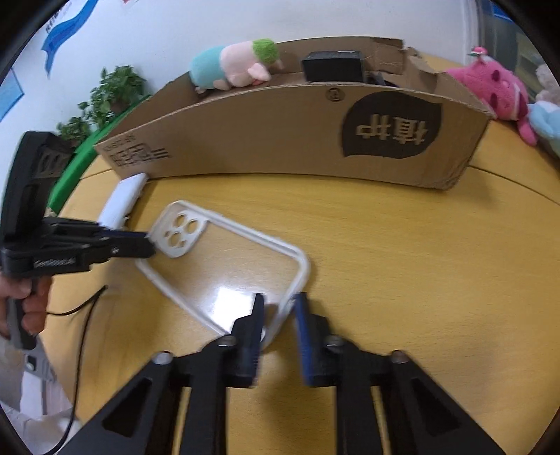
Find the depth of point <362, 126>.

4.6 inches.

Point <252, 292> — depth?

5.5 inches.

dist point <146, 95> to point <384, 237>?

58.8 inches.

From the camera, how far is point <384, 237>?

5.4 inches.

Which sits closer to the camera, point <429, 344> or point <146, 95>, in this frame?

Point <429, 344>.

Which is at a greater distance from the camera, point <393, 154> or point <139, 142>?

Point <139, 142>.

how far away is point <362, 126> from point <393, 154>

1.3 inches.

